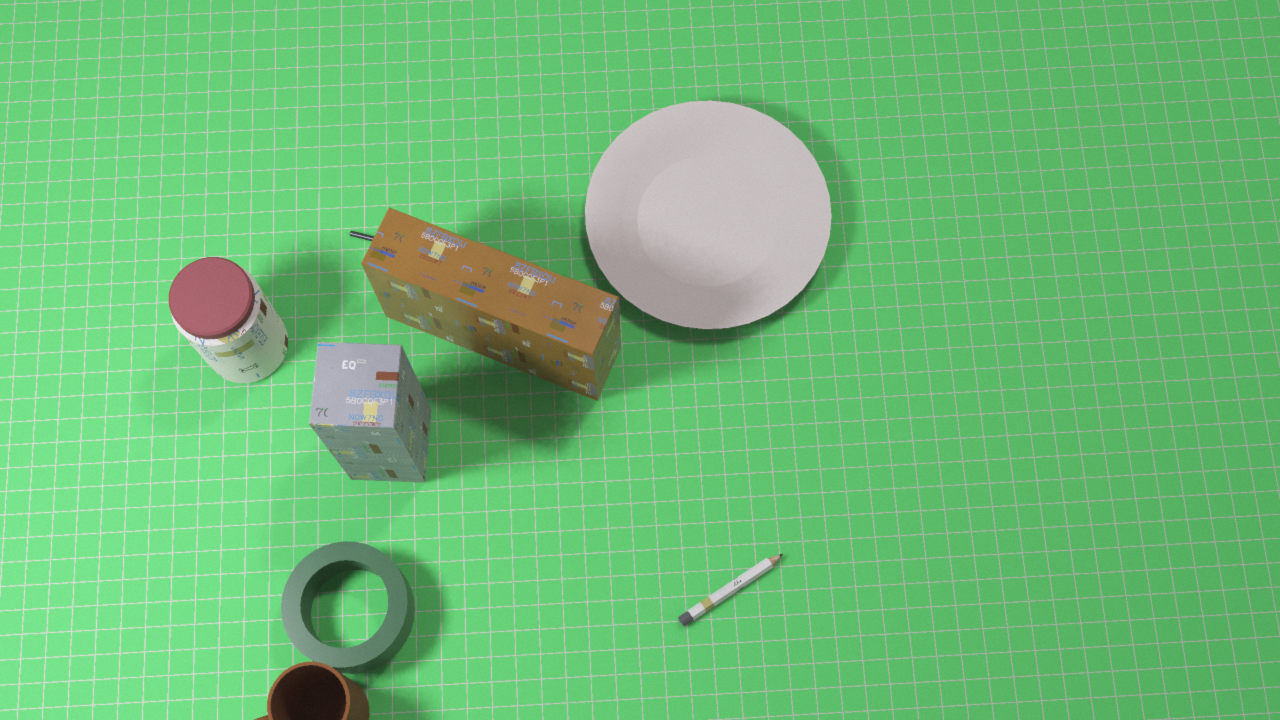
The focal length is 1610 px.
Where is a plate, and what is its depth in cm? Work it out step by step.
Location: (708, 214)
Edge pixels: (585, 215), (830, 215)
Size in the image = 830 - 585 = 245 px
Real size ≈ 23.2 cm
Depth = focal length × real size / size in the image = 1610 × 23.2 / 245 = 152.5 cm
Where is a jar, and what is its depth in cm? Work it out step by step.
Location: (228, 319)
Edge pixels: (195, 348), (261, 291)
Size in the image = √((261 - 195)² + (348 - 291)²) = 87 px
Real size ≈ 7.5 cm
Depth = focal length × real size / size in the image = 1610 × 7.5 / 87 = 138.8 cm
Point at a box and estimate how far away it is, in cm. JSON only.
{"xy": [371, 411], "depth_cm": 128.7}
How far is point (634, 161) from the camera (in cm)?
155.1
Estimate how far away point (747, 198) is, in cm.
154.9
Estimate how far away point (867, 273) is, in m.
1.53
